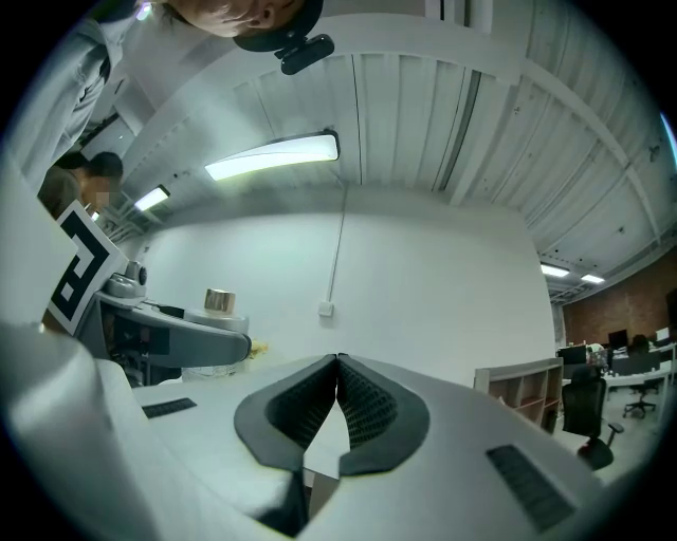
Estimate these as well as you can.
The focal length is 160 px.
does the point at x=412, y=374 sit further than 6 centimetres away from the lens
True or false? True
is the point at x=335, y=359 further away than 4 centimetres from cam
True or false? True
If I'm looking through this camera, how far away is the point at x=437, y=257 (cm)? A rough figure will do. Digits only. 105
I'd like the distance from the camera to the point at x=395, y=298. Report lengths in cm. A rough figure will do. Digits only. 97
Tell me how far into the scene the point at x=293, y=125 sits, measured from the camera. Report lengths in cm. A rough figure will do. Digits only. 101
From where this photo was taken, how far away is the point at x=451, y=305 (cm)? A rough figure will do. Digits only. 90
